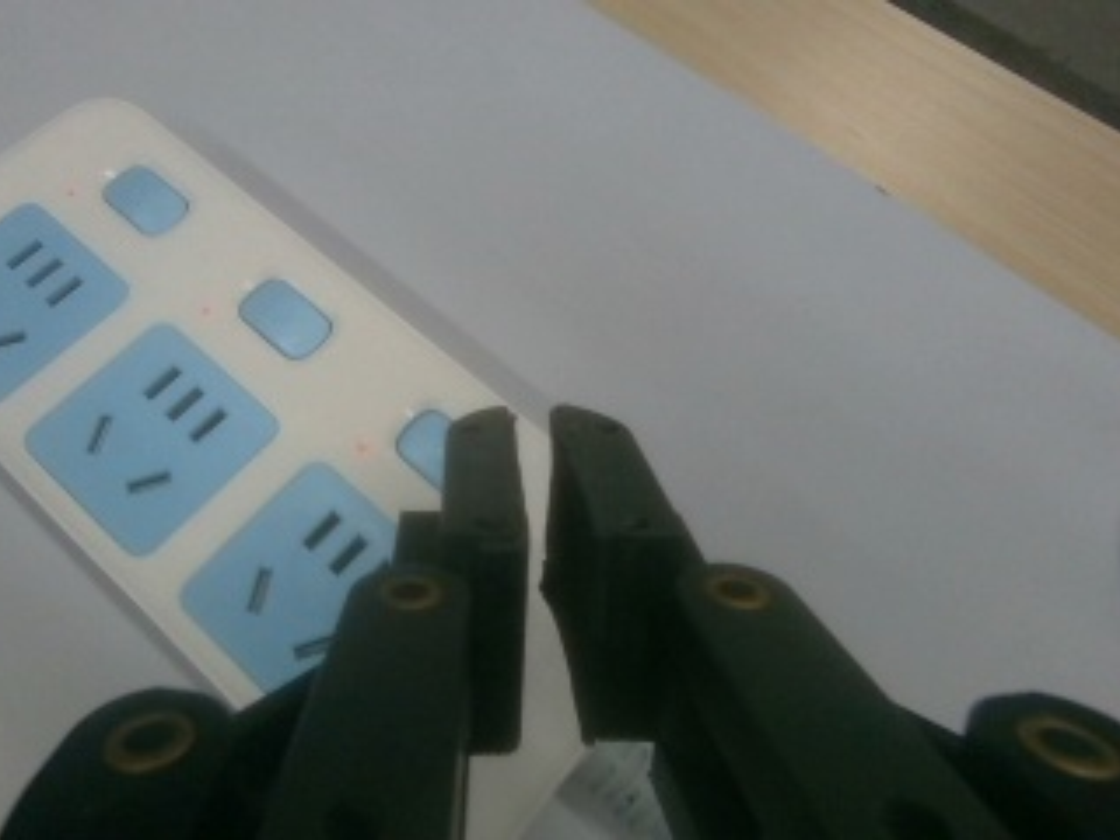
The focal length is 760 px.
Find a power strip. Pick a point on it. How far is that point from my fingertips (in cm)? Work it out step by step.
Where the fingertips would meet: at (524, 464), depth: about 11.2 cm
Power strip: at (201, 393), depth: about 14.1 cm
Forward = object depth - fingertip depth = 14.1 - 11.2 = 2.9 cm
Right of the fingertips: about -5.8 cm
Down from the fingertips: about -1.1 cm
Straight-line distance = sqrt(forward^2 + right^2 + down^2) = sqrt(2.9^2 + (-5.8)^2 + (-1.1)^2) = 6.6 cm
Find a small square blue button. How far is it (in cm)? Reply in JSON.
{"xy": [141, 197], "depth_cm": 15.8}
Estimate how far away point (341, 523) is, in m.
0.13
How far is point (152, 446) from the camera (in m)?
0.14
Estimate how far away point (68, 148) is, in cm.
16.3
